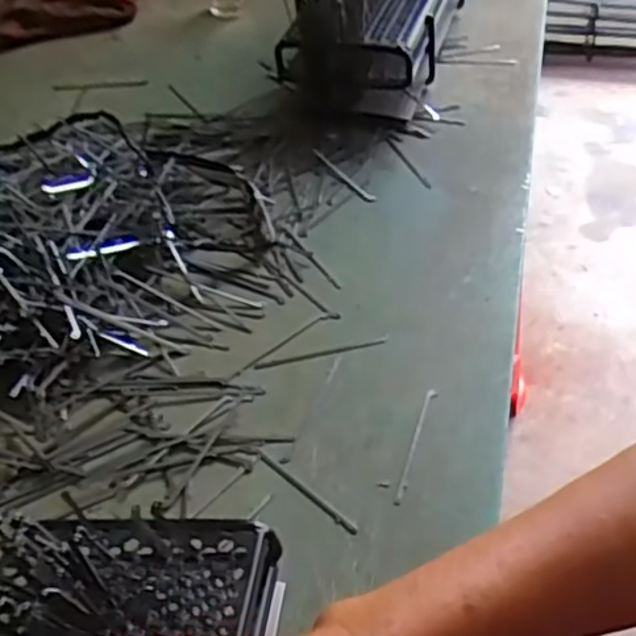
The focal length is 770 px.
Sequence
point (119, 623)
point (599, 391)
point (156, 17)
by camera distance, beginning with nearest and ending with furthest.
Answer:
point (119, 623), point (156, 17), point (599, 391)

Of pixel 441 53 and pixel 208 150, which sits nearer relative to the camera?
pixel 208 150

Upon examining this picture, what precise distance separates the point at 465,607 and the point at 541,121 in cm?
201.1

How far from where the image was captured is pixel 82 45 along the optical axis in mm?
1078

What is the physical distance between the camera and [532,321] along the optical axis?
61.21 inches

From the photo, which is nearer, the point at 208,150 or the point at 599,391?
the point at 208,150

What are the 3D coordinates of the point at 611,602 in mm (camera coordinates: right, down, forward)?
(132, 128, 322)

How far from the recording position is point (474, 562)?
31.5 cm

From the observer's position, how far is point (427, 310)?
67.4 centimetres

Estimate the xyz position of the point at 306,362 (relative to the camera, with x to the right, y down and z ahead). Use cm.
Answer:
(-0.8, 3.8, 63.6)

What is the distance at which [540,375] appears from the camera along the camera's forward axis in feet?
4.726

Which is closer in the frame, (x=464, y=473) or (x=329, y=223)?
(x=464, y=473)

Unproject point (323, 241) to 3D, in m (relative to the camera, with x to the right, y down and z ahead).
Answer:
(0.008, -0.070, 0.756)

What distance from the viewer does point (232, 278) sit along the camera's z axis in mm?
727

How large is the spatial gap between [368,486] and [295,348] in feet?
0.518

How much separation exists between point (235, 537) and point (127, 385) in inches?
9.75

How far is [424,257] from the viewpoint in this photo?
2.370 feet

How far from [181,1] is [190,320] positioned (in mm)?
665

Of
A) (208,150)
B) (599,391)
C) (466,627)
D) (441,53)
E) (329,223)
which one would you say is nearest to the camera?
(466,627)

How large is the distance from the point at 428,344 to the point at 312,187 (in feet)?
0.854

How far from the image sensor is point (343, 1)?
0.868 meters

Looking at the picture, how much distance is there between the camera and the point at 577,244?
5.714 ft

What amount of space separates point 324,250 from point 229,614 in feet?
1.400
